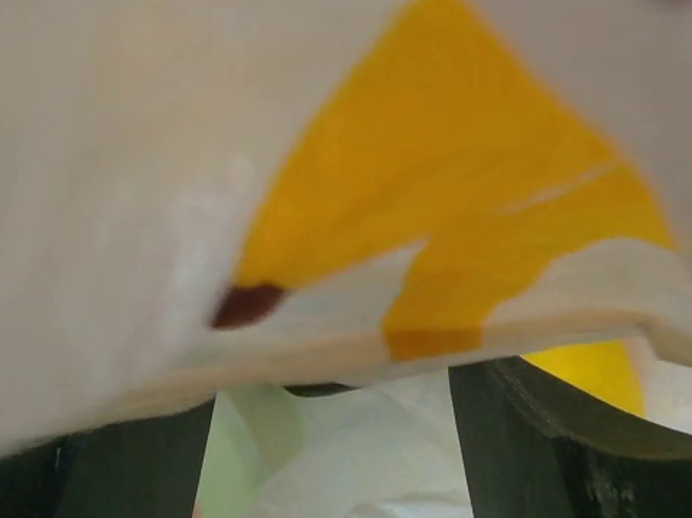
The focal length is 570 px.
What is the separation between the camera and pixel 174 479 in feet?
0.37

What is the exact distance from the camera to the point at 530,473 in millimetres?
80

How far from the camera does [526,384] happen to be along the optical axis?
9.6 cm

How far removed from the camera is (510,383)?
0.318ft

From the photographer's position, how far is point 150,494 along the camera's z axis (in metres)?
0.10

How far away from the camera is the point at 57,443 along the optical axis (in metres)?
0.07

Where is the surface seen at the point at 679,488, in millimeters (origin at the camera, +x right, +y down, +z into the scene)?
(27, 19, 46)

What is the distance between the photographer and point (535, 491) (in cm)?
7.9

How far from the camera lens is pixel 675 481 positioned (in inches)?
1.77

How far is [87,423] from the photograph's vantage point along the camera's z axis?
8.2 centimetres

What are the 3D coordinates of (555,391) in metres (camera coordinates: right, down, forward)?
(0.034, 0.022, 0.092)

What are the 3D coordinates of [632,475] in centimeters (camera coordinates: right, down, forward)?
(2.6, 2.0, 5.1)
